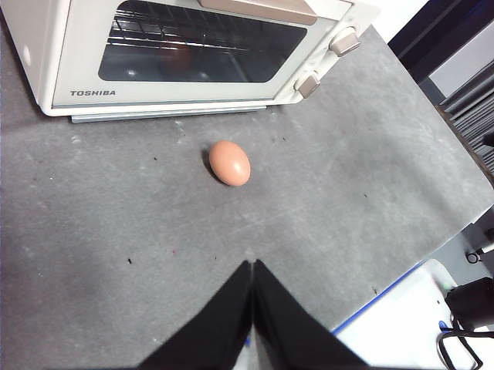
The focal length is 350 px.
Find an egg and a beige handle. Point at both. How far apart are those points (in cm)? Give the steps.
Egg: pixel (228, 159), depth ≈ 41.1 cm
Beige handle: pixel (275, 13), depth ≈ 30.0 cm
Offset across the image ≈ 12.6 cm
Depth offset = 41.1 - 30.0 = 11.1 cm
Distance = sqrt(offset across the image^2 + depth offset^2) = sqrt(12.6^2 + 11.1^2) = 16.8 cm
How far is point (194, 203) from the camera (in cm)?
39.1
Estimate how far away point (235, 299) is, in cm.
9.2
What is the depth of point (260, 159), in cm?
48.6
